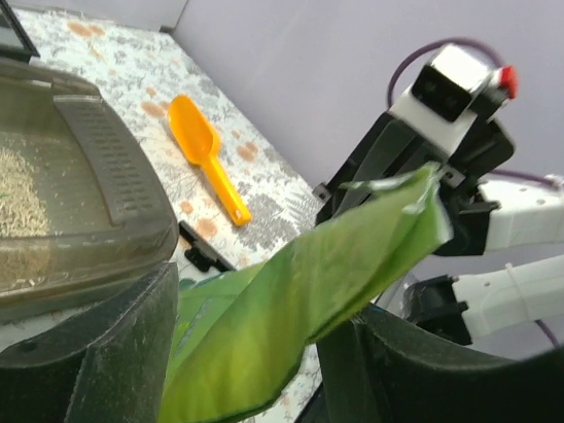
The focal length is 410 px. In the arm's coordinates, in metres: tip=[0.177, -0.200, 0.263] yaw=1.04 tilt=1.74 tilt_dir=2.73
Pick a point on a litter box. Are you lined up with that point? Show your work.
Litter box: pixel (45, 149)
Going straight down, the gripper lands: below the image
Error right in the image ≈ -0.130 m
Error up in the image ≈ 0.309 m
Image right, in the arm's axes = (cos(yaw), sin(yaw)) = (cos(1.04), sin(1.04)) = (0.506, 0.862)
Image up, in the arm's axes = (-sin(yaw), cos(yaw)) = (-0.862, 0.506)
Move = error right · image right + error up · image up = -0.130 · (0.506, 0.862) + 0.309 · (-0.862, 0.506) = (-0.332, 0.044) m
Target = tip + move = (0.177, -0.200) + (-0.332, 0.044) = (-0.155, -0.156) m
Distance to move = √((-0.332)² + 0.044²) = 0.335 m
Lined up (within 0.02 m)? 0.335 ≥ 0.02, so no
